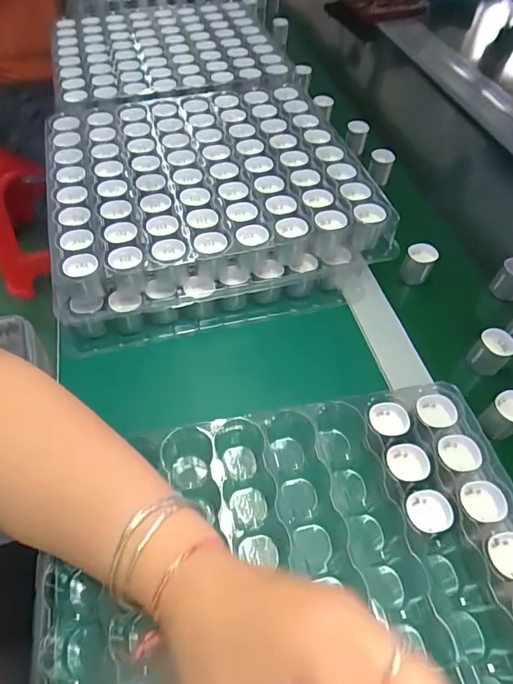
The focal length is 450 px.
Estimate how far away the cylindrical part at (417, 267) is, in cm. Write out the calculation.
Opposite edges: (428, 243), (405, 284)
Actual size ≈ 5.2 cm
Apparent size = √((428 − 405)² + (284 − 243)²) = 47 px
Depth = focal length × actual size / apparent size = 450 × 5.2 / 47 = 49.8 cm
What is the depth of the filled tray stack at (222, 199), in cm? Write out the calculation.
Opposite edges: (49, 215), (398, 215)
Actual size ≈ 40.0 cm
Apparent size = 398 − 49 = 349 px
Depth = focal length × actual size / apparent size = 450 × 40.0 / 349 = 51.6 cm
